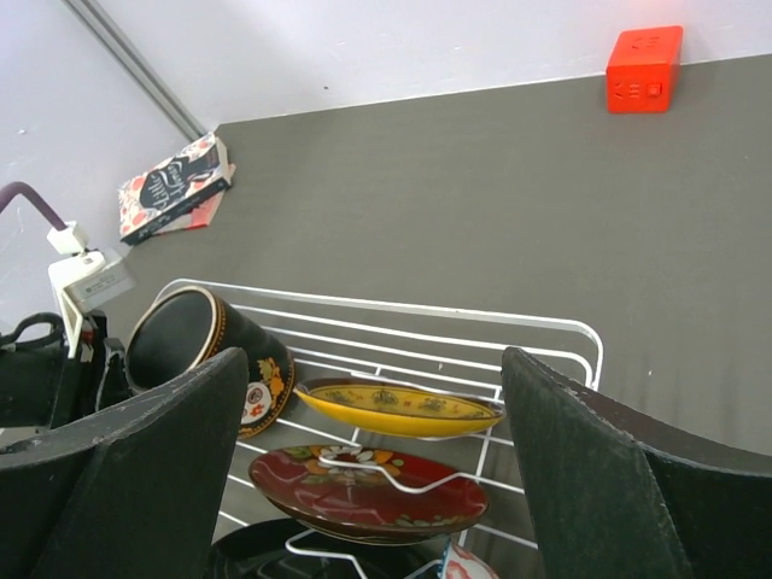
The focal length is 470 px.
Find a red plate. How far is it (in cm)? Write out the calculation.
Location: (346, 503)
Edge pixels: (253, 481), (485, 510)
Apparent size = sqrt((485 - 253)^2 + (510 - 481)^2) = 234 px
Actual size: about 14.1 cm
Distance = focal length * actual size / apparent size = 470 * 14.1 / 234 = 28.3 cm
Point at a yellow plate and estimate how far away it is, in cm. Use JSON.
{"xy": [374, 397], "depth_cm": 34.5}
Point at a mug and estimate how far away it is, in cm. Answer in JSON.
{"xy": [191, 325], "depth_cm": 38.4}
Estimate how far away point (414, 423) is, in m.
0.28
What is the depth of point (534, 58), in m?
0.57
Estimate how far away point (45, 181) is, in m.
0.73
